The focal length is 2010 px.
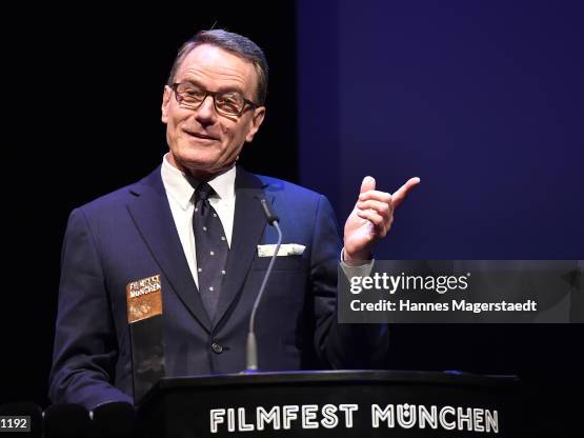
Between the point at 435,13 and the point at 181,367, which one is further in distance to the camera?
the point at 435,13

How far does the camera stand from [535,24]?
7.27 meters

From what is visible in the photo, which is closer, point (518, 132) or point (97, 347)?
point (97, 347)

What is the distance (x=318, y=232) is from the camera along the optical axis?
5790 millimetres

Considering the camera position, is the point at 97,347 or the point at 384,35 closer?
the point at 97,347

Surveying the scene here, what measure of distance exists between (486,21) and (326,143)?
0.74m

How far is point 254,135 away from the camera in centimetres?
645

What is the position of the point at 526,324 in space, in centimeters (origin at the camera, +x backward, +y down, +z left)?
(-659, 35, -77)

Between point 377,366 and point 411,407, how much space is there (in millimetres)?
1491

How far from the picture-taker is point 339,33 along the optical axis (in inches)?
291

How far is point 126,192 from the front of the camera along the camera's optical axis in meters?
5.82

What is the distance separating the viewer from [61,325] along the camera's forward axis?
544 centimetres

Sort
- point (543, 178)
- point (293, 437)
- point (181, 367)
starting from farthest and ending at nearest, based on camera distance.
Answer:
point (543, 178)
point (181, 367)
point (293, 437)

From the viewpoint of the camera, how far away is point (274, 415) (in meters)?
3.74

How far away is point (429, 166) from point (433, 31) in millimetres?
526

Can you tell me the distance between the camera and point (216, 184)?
18.9 ft

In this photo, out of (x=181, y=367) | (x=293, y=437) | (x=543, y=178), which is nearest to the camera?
(x=293, y=437)

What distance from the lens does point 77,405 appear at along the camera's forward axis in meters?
3.87

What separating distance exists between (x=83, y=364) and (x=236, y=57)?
3.55ft

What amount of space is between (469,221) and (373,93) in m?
0.60

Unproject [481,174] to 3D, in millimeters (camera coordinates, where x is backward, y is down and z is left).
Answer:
(-7133, -159, -672)

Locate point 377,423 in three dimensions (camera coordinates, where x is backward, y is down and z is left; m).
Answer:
(-3.77, 0.38, -0.16)

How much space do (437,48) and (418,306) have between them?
221cm
